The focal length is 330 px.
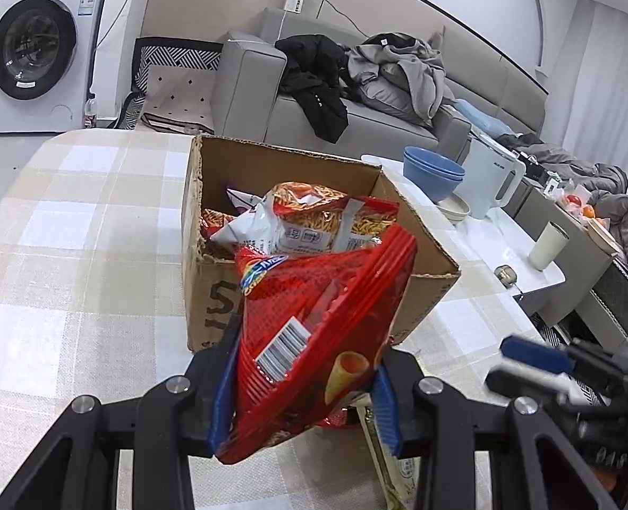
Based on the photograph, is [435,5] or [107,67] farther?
[435,5]

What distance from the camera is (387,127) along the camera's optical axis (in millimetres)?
2111

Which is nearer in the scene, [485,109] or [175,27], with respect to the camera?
[175,27]

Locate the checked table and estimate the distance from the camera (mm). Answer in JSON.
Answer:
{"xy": [49, 277], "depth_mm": 290}

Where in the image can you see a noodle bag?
(314, 224)

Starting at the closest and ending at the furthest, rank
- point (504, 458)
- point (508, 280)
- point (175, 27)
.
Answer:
point (504, 458)
point (508, 280)
point (175, 27)

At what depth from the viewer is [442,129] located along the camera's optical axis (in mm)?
2384

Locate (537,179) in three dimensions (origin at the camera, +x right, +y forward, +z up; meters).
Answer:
(1.452, 1.730, 0.468)

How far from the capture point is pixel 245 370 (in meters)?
0.089

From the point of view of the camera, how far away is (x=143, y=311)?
1.050ft

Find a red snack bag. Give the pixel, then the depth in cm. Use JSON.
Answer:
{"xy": [314, 330], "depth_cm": 8.6}

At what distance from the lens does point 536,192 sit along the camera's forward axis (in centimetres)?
153.6

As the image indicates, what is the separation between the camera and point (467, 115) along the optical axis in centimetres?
270.8

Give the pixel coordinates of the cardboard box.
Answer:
(213, 298)

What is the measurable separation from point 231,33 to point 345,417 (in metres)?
2.526

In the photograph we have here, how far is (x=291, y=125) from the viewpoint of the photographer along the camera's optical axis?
1884 millimetres

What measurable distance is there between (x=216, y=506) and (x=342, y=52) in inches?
92.12

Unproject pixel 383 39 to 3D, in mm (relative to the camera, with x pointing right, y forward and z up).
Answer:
(573, 2198, 1735)

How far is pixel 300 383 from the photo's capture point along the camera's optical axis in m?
0.083

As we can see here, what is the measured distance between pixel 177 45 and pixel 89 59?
3.094 ft

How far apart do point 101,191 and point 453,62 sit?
3.514m
